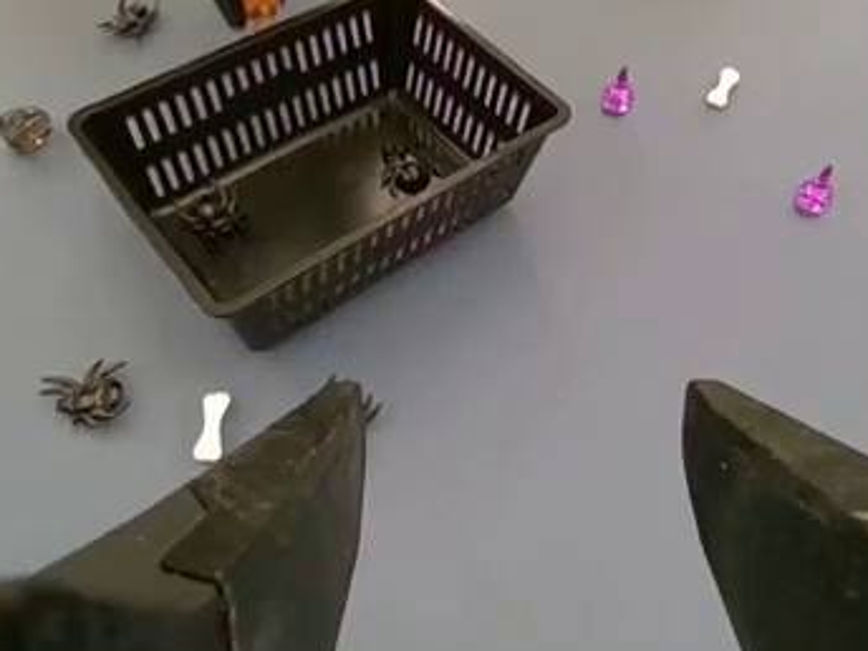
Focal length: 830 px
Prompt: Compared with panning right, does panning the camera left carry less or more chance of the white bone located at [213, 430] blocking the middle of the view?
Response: More.

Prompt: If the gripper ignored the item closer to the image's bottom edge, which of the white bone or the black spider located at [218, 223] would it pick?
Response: The black spider.

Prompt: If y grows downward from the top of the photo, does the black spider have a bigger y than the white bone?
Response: No.

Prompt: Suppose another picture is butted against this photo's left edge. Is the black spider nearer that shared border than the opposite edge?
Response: Yes.

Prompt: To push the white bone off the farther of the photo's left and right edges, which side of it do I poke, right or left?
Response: Left.

